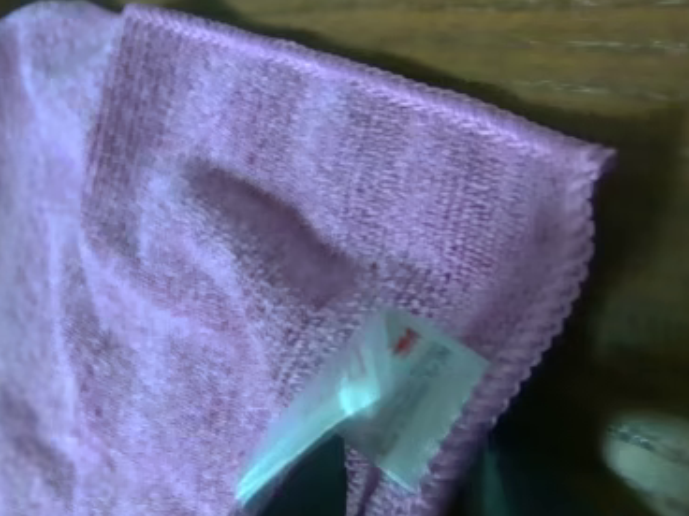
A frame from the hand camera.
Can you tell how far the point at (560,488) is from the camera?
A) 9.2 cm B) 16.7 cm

A) 9.2 cm

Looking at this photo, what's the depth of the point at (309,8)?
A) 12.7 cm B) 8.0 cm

A) 12.7 cm

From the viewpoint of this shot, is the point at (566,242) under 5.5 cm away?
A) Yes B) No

B) No

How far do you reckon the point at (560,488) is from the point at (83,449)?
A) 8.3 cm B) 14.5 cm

B) 14.5 cm

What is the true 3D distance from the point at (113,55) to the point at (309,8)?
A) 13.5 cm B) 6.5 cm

B) 6.5 cm

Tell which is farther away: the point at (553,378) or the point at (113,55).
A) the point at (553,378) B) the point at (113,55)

B) the point at (113,55)

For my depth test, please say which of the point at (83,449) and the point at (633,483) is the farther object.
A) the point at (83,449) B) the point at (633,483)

A) the point at (83,449)

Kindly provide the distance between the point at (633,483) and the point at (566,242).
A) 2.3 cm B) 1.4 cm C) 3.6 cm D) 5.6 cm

C) 3.6 cm

